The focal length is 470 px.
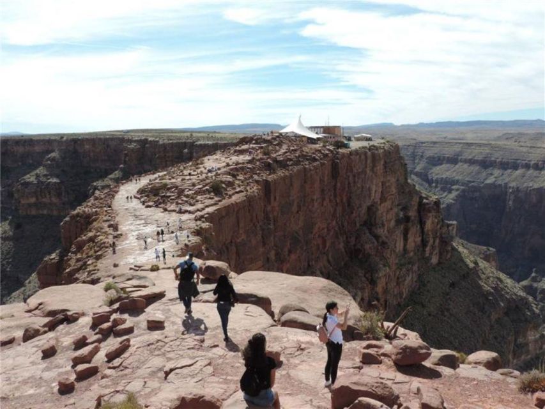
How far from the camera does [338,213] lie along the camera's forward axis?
46.0 metres

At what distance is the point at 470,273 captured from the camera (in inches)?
2362

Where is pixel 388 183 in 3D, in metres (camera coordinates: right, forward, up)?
(14.03, 56.88, 2.52)

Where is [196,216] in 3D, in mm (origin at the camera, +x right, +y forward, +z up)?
(-4143, 25547, -679)

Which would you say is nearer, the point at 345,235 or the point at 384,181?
the point at 345,235

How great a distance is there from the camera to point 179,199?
29.7 m

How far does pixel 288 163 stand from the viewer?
38.1m

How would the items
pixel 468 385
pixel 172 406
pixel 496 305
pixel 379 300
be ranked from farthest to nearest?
pixel 496 305 > pixel 379 300 > pixel 468 385 > pixel 172 406

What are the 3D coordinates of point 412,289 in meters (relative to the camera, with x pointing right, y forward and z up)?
(16.08, 53.88, -9.80)

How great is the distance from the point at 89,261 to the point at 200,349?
12424 millimetres

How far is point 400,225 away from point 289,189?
1000 inches

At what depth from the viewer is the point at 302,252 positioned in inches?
1479

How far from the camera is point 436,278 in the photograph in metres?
57.2

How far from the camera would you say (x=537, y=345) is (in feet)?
186

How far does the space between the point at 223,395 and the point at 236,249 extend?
769 inches

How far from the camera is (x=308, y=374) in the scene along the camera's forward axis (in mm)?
9656

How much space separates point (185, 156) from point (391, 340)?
2717 inches

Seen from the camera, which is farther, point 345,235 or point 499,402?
point 345,235

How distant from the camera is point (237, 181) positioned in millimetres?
32156

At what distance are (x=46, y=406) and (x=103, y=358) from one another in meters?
1.69

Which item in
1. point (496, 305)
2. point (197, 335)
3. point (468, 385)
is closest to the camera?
point (468, 385)

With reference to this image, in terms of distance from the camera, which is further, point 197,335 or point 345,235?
point 345,235

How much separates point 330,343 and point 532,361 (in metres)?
56.3
